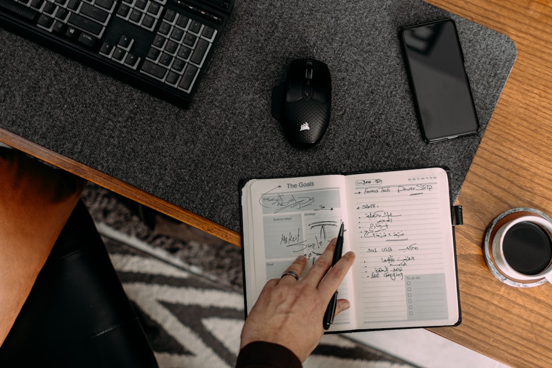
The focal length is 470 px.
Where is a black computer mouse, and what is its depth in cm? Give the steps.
Position in the image: (304, 102)
Edges: (300, 147), (307, 59)
Size in pixels = √((307 - 300)² + (147 - 59)²) = 88 px
Physical size ≈ 11.7 cm
Depth = focal length · physical size / size in pixels = 470 · 11.7 / 88 = 62.5 cm
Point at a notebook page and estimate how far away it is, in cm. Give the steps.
Position in the image: (403, 249)
Edges: (396, 171), (410, 326)
Size in pixels = √((410 - 396)² + (326 - 171)²) = 156 px
Physical size ≈ 20.9 cm
Depth = focal length · physical size / size in pixels = 470 · 20.9 / 156 = 63.0 cm
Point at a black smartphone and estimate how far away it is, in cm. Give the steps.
Position in the image: (439, 80)
Edges: (425, 24), (453, 137)
Size in pixels = √((453 - 425)² + (137 - 24)²) = 116 px
Physical size ≈ 16.0 cm
Depth = focal length · physical size / size in pixels = 470 · 16.0 / 116 = 64.8 cm
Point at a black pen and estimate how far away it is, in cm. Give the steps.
Position in the image: (334, 298)
Edges: (327, 329), (342, 223)
Size in pixels = √((342 - 327)² + (329 - 223)²) = 107 px
Physical size ≈ 14.0 cm
Depth = focal length · physical size / size in pixels = 470 · 14.0 / 107 = 61.5 cm
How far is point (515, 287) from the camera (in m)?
0.646
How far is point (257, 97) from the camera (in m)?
0.653
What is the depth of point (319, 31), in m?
0.665
